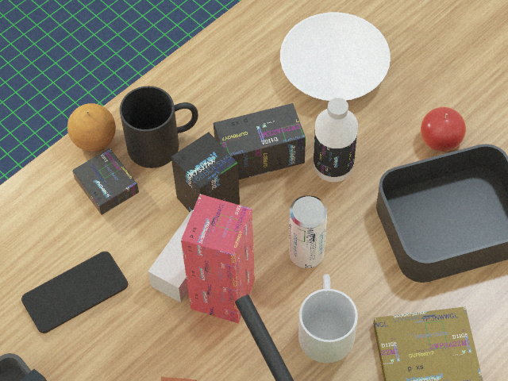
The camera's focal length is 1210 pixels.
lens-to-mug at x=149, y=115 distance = 192 cm
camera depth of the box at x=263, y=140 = 184 cm
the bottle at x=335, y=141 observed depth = 179 cm
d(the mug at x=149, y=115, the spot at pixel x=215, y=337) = 39 cm
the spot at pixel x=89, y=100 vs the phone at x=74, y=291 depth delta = 118 cm
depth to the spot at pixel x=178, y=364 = 174 cm
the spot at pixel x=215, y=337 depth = 176 cm
